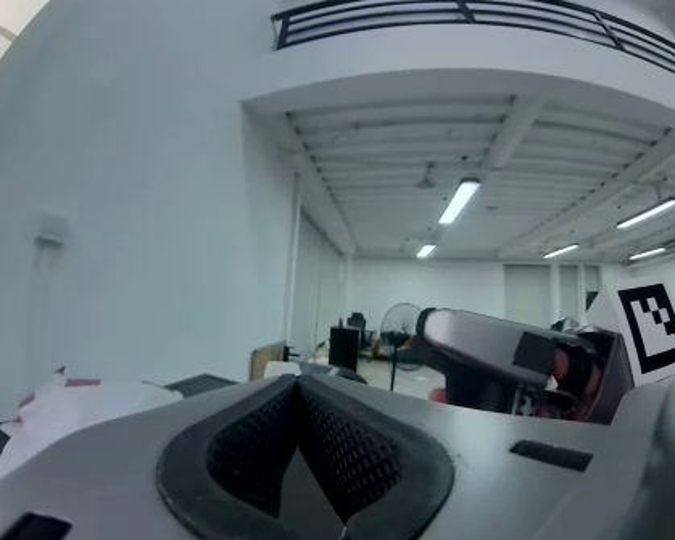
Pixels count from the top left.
**Question:** Give the depth of the surface at <74, 371> relative to the camera.
**Answer:** About 0.50 metres.

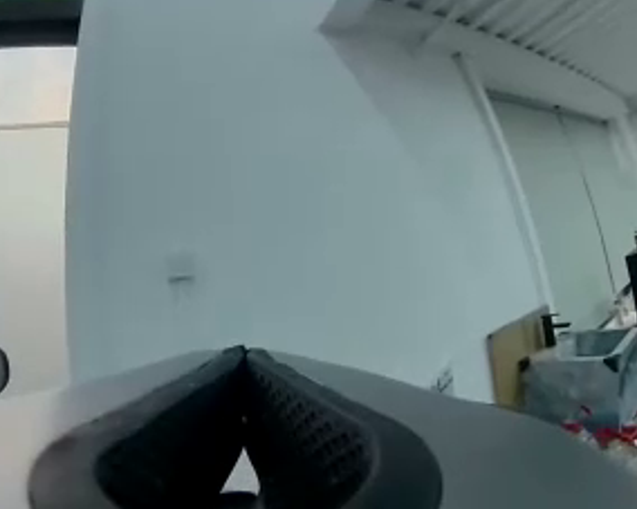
**Question:** Give the depth of the surface at <308, 328> relative to the camera.
**Answer:** About 1.27 metres.

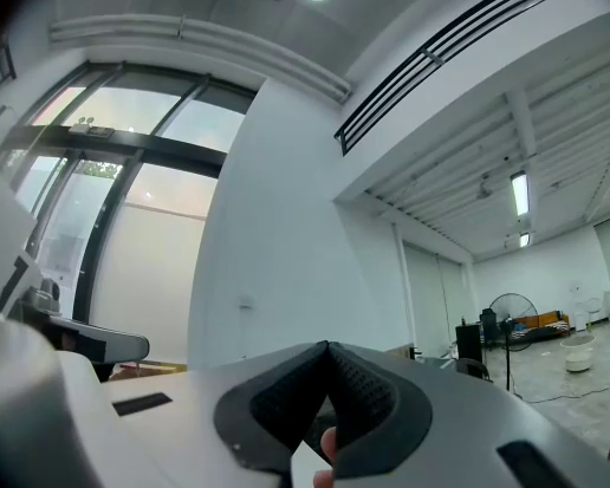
**Question:** Give the depth of the surface at <259, 327> relative to the camera.
**Answer:** About 1.22 metres.

